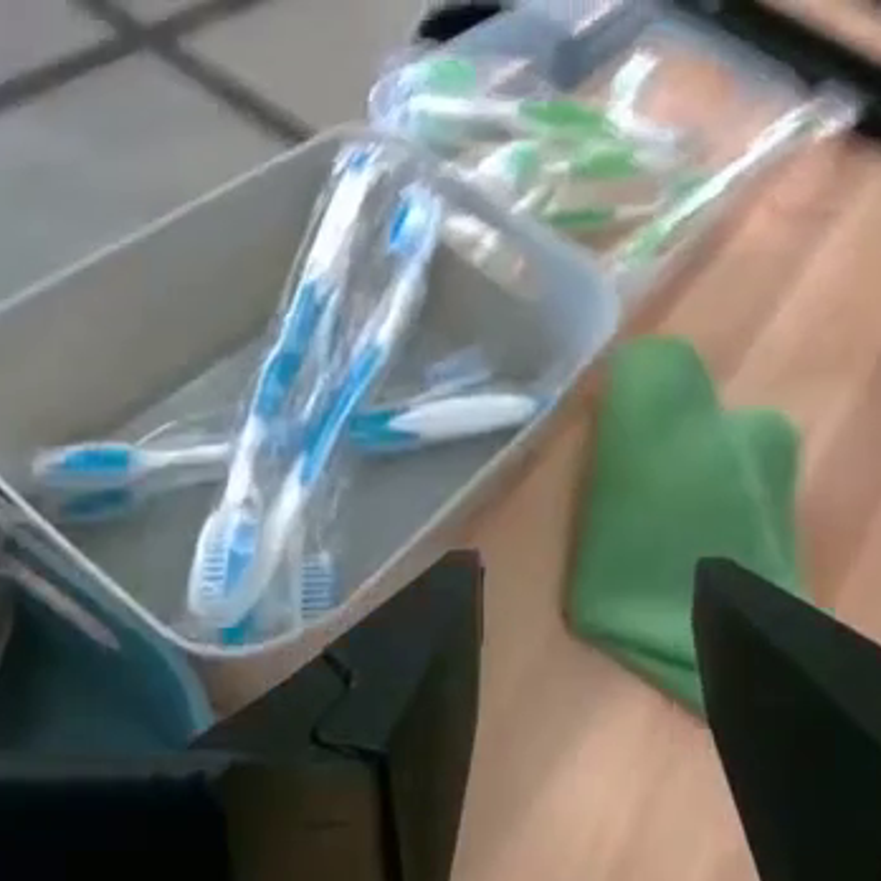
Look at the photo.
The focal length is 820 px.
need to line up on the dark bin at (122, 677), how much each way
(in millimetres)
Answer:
119 left and 78 down
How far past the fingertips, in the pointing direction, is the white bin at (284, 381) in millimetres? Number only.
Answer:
172
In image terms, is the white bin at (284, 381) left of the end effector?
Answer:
yes
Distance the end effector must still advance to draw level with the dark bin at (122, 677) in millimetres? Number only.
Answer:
95
